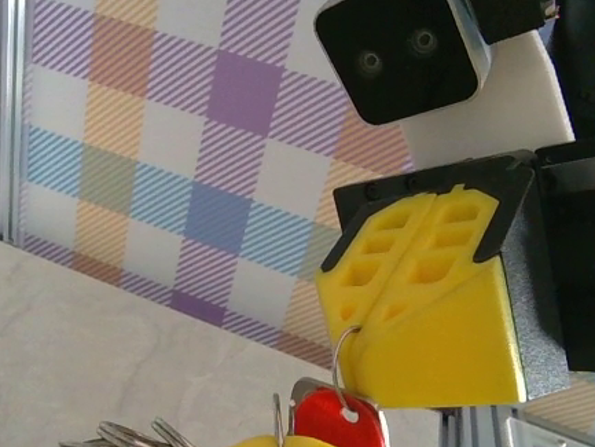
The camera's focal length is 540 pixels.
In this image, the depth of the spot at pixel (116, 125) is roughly 752 millimetres.
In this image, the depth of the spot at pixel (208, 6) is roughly 672 millimetres.
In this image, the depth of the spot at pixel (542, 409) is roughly 723 millimetres.
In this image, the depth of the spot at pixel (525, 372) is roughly 120 millimetres.
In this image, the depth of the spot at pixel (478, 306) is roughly 114 millimetres.
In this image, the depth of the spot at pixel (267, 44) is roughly 669 millimetres.
